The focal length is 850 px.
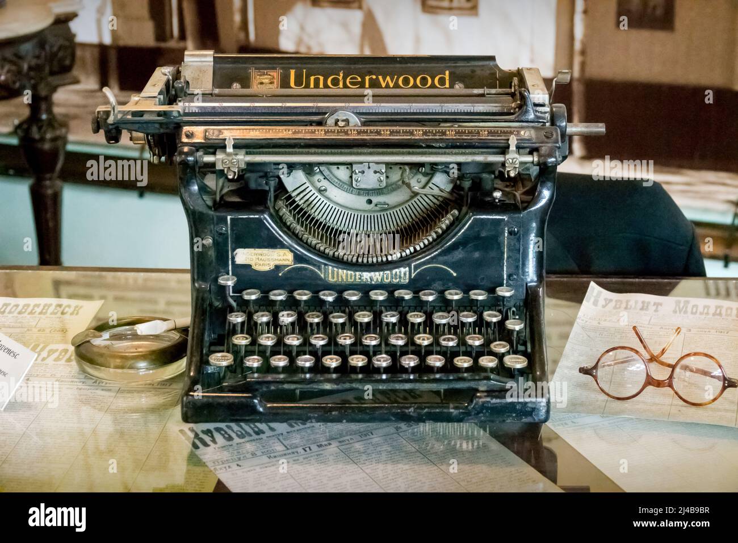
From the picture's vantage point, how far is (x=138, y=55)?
3.99 m

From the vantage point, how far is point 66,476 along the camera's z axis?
196cm

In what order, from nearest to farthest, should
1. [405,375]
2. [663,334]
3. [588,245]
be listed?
[405,375], [663,334], [588,245]

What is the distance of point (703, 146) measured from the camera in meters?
3.89

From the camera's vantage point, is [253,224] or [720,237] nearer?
[253,224]

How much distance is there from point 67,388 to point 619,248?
2359 mm

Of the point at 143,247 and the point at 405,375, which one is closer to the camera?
the point at 405,375

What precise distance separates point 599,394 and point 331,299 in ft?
2.54

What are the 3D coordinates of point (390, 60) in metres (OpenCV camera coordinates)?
(0.06, -0.63, 2.53)

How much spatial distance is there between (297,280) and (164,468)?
62 centimetres

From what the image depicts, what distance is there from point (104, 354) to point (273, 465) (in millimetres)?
664

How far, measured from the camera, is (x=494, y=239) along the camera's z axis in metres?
2.29

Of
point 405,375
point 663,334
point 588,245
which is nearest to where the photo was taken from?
point 405,375

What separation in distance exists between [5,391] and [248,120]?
1.00 metres

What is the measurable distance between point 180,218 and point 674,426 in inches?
109

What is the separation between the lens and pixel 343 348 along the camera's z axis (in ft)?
7.50

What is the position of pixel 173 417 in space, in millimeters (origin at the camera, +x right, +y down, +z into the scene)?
(-508, 379, 2221)

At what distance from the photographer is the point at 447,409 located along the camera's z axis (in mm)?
2109

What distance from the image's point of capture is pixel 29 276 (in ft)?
10.5

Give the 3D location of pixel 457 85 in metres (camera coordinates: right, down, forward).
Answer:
(0.26, -0.54, 2.47)

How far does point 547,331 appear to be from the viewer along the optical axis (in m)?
2.71

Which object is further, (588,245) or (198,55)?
(588,245)

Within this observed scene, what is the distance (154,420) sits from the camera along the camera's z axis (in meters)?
2.20
